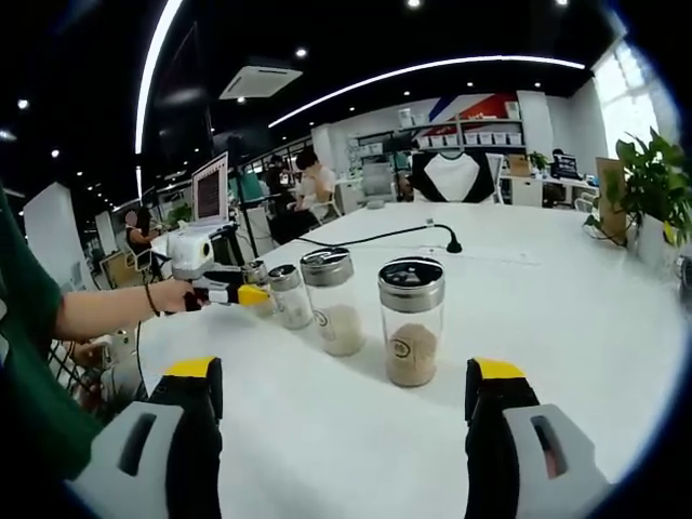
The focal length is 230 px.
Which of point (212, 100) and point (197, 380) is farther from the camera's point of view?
point (212, 100)

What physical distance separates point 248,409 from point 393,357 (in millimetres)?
166

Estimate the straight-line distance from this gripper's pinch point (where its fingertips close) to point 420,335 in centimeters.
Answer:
6.5

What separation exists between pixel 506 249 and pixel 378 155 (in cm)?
528.2

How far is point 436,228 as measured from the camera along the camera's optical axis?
0.634 m

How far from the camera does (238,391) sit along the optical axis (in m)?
0.216

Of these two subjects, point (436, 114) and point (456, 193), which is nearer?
point (456, 193)

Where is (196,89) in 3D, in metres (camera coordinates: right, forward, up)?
(-1.943, 1.891, 2.236)

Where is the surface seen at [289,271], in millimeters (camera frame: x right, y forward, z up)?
(-73, 302, -18)

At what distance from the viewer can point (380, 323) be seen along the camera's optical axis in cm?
30.3

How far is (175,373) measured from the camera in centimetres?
7.3

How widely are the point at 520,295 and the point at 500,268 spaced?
97 mm

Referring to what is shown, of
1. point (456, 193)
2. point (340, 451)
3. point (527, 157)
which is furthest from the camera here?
point (527, 157)

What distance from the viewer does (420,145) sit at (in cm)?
452.6

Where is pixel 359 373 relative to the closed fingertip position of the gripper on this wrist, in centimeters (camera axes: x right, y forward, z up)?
(0.6, 10.0, -7.1)

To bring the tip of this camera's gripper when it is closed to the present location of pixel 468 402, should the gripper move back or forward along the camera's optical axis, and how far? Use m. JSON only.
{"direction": "back", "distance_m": 0.051}

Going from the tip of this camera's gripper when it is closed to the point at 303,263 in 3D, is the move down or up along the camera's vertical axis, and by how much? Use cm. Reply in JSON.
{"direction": "up", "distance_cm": 5.1}

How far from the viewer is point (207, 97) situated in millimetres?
2260

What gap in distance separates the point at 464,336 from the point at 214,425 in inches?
10.68

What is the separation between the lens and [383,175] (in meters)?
3.375

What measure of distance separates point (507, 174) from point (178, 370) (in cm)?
320.7

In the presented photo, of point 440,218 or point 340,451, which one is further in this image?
point 440,218

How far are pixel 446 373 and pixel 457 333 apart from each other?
6.6cm

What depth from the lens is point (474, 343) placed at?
227 millimetres

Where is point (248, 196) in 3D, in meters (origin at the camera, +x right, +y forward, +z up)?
(-0.795, 1.735, 0.520)

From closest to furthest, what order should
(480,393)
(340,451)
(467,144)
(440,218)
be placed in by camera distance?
(480,393)
(340,451)
(440,218)
(467,144)

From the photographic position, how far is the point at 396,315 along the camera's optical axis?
0.166 metres
